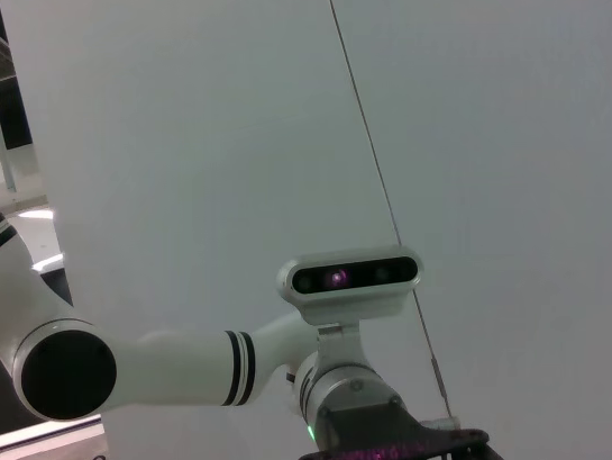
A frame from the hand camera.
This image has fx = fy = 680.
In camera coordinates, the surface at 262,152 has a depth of 0.802m.
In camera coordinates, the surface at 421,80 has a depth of 0.799m.
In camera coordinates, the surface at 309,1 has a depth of 0.810m.
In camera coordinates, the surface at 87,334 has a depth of 0.437m.
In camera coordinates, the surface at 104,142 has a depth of 0.812m.
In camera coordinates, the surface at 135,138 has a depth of 0.810m.
